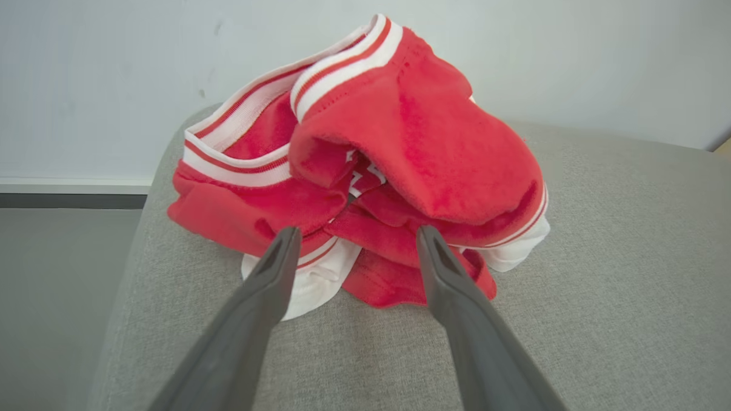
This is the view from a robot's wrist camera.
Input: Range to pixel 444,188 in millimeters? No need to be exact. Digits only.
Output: 105
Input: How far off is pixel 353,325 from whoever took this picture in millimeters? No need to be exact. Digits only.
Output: 146
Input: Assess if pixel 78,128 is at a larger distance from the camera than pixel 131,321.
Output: yes
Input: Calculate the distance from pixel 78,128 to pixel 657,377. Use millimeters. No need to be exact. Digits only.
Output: 698
